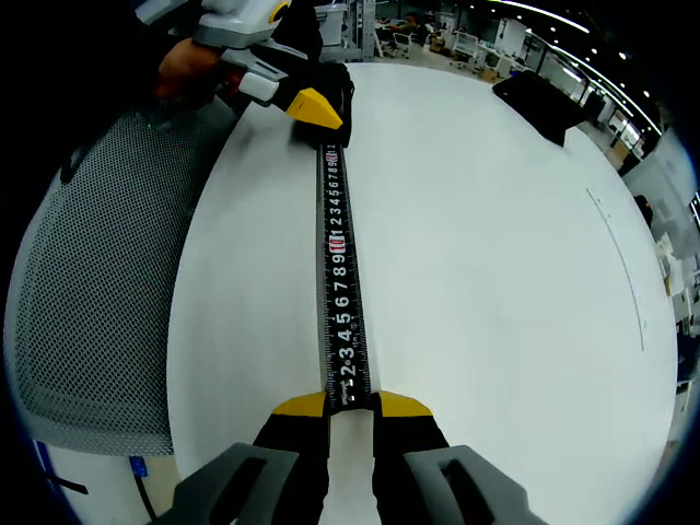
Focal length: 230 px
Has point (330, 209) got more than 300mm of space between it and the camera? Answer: No.
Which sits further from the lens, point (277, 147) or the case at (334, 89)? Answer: Point (277, 147).
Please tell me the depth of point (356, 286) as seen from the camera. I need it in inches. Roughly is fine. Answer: Approx. 5in.
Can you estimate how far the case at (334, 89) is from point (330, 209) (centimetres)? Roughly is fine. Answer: Approx. 14cm.
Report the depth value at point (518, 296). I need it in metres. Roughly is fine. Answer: Approx. 0.15m.
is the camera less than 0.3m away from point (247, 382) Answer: Yes.
